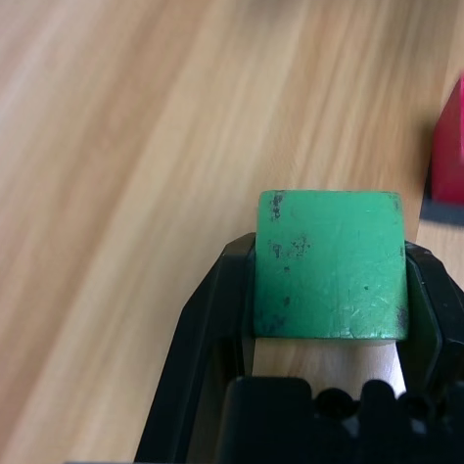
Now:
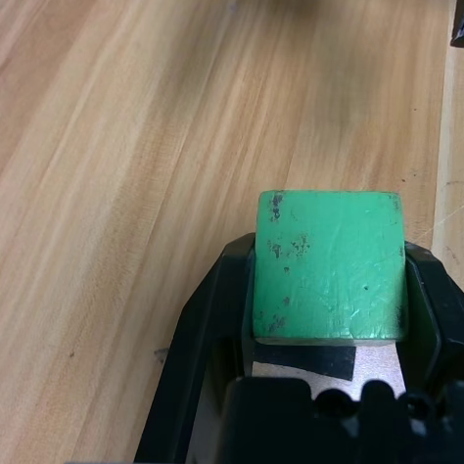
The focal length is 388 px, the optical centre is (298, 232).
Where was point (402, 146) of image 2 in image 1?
out of view
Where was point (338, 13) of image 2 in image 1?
out of view
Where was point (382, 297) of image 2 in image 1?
moved
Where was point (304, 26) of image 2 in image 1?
out of view
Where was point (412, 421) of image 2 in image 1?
on the gripper
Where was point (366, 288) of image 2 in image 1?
moved
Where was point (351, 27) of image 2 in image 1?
out of view
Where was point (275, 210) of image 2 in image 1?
moved
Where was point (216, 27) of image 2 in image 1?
out of view
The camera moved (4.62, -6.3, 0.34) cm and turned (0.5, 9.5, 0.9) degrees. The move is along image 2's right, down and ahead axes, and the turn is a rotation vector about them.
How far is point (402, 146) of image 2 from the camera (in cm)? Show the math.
In image 1: out of view, so can't triangulate
Depth ≈ 22.5 cm
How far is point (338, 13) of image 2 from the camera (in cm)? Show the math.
In image 1: out of view, so can't triangulate
Depth ≈ 26.0 cm
